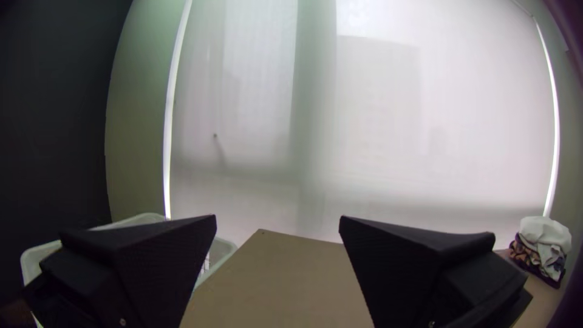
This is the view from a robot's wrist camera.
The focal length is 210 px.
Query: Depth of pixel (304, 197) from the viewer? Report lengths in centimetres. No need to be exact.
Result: 63 cm
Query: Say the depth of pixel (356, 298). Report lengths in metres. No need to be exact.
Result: 0.33 m
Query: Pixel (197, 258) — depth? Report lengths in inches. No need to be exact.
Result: 3 in
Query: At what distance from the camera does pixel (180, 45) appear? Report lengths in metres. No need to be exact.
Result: 0.68 m
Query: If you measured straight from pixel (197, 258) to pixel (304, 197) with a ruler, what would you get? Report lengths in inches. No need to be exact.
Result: 22 in
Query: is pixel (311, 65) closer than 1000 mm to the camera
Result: Yes
